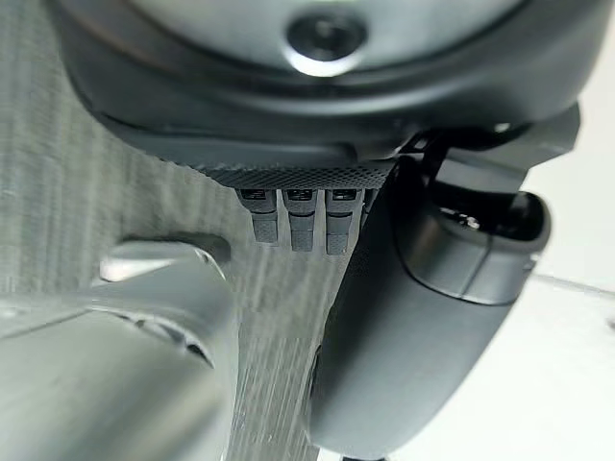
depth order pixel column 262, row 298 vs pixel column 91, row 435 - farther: pixel column 262, row 298
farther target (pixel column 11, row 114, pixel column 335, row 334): pixel column 11, row 114
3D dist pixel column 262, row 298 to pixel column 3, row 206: 0.437 m
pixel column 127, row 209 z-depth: 0.492 m
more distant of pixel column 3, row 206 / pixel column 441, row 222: pixel column 3, row 206
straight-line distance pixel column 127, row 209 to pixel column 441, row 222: 0.566 m
